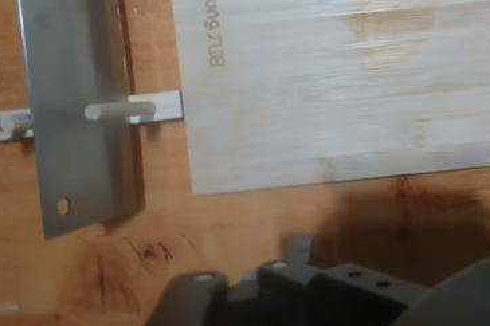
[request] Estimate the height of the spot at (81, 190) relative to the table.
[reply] 6.8 centimeters.
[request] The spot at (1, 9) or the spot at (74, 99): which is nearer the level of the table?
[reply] The spot at (1, 9).
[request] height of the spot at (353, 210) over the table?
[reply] 0.0 centimeters.
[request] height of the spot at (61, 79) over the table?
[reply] 7.5 centimeters.
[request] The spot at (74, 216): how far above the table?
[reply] 7.7 centimeters.
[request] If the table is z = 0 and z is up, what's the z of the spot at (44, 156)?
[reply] 9.3 centimeters.
